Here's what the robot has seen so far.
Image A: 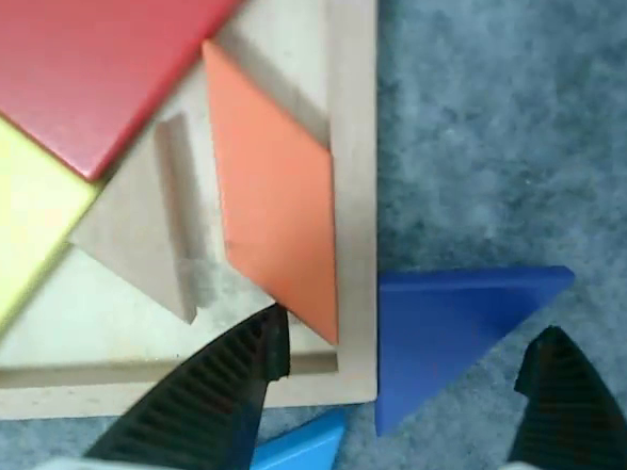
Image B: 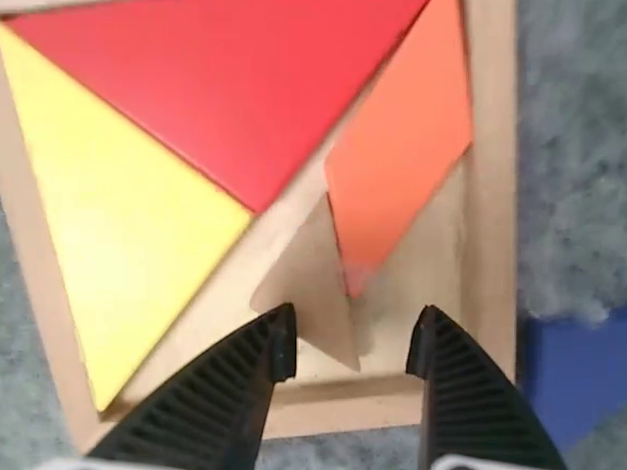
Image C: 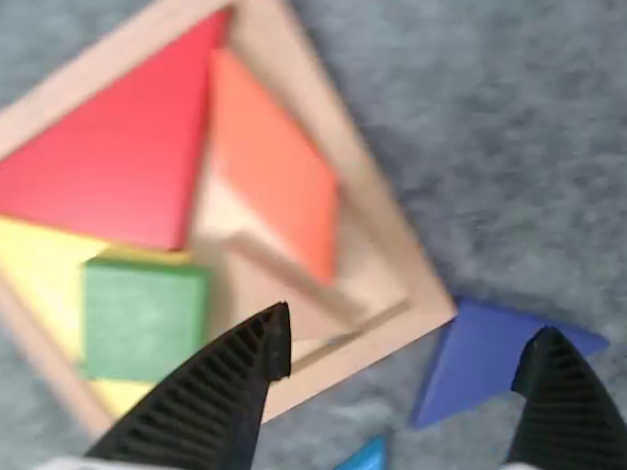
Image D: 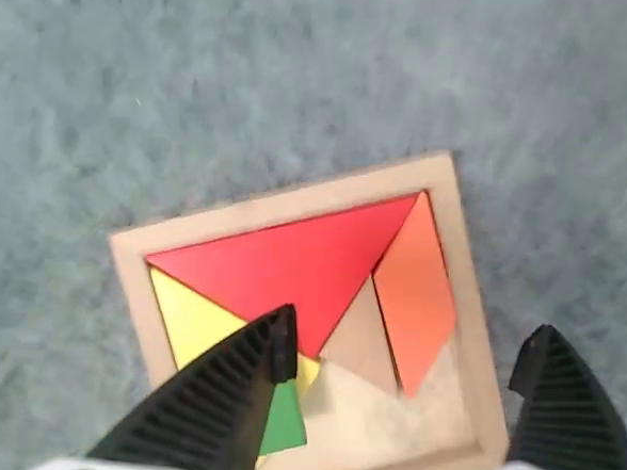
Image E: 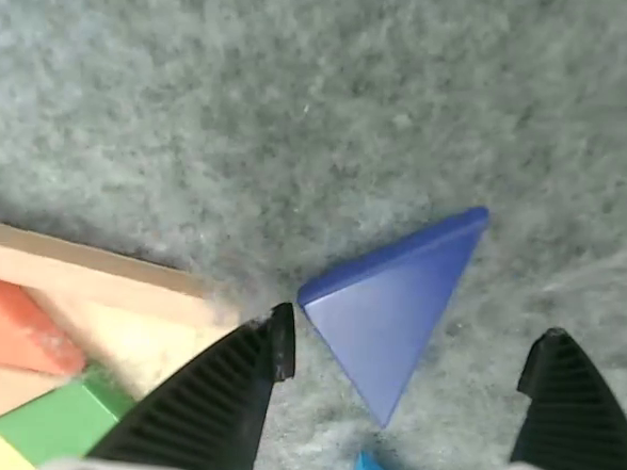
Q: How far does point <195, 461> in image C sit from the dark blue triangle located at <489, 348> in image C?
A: approximately 0.10 m
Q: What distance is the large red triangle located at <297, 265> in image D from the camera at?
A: approximately 0.17 m
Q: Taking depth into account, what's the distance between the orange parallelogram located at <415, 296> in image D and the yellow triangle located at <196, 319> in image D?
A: approximately 0.08 m
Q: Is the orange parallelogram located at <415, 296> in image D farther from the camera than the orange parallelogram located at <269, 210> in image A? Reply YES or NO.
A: YES
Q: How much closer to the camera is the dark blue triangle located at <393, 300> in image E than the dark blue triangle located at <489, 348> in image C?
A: 0.03 m
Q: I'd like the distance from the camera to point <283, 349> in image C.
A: approximately 0.11 m
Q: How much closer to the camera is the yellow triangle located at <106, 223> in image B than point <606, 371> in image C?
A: 0.04 m
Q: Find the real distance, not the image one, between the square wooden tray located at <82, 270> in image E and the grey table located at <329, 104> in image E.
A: approximately 0.07 m
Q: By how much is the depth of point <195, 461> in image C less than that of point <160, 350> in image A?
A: 0.06 m
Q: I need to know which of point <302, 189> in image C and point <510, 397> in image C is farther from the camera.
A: point <510, 397> in image C
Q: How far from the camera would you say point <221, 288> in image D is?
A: approximately 0.17 m
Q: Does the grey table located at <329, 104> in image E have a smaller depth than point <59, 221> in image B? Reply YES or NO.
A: YES
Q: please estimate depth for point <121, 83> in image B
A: approximately 0.12 m
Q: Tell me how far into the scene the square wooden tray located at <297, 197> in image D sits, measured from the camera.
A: approximately 0.16 m
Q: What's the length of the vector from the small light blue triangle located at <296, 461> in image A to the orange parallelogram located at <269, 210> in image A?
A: approximately 0.07 m
